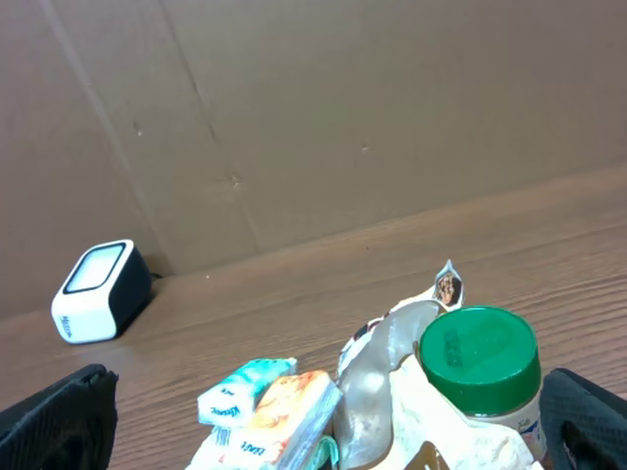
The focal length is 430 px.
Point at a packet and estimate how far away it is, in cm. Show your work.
Location: (227, 400)
Edges: (202, 423), (295, 360)
Size in pixels = sqrt((295 - 202)^2 + (423 - 360)^2) = 112 px
Real size ≈ 8.6 cm
Depth = focal length * real size / size in pixels = 430 * 8.6 / 112 = 33.0 cm
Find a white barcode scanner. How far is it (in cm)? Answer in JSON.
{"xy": [102, 295], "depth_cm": 52.0}
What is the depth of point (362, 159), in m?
0.592
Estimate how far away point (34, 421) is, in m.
0.070
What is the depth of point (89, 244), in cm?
65.6
